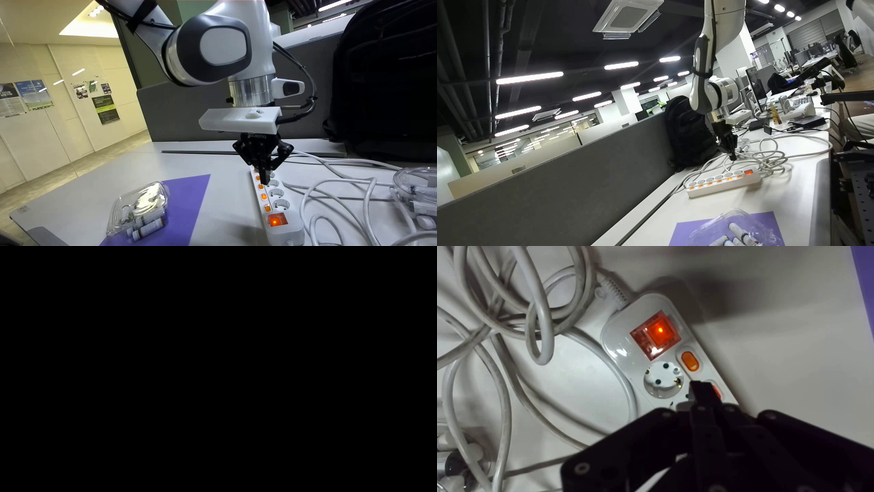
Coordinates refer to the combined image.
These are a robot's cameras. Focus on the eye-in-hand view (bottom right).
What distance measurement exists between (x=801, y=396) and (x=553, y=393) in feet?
0.950

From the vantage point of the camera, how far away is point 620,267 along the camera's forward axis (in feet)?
0.781

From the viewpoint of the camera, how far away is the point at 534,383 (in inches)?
10.77

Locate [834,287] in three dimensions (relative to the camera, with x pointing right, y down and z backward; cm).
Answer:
(18.3, -8.5, -25.9)

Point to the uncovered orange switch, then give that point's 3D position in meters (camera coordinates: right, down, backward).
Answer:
(690, 361), at (0.031, -0.008, -0.236)

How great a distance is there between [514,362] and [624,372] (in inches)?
4.88

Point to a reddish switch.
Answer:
(717, 392)

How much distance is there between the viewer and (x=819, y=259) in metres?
0.248

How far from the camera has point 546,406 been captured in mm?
283

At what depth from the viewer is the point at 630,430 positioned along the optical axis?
10.7 cm

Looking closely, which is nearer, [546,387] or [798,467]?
[798,467]

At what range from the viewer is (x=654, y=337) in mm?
225

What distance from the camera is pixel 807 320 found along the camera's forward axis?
0.269m

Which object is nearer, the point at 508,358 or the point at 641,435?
the point at 641,435

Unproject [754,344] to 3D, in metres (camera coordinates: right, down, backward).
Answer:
(0.106, -0.027, -0.275)

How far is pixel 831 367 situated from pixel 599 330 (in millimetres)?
267

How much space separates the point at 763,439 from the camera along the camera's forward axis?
9.6cm

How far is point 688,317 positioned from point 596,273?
9.9 cm
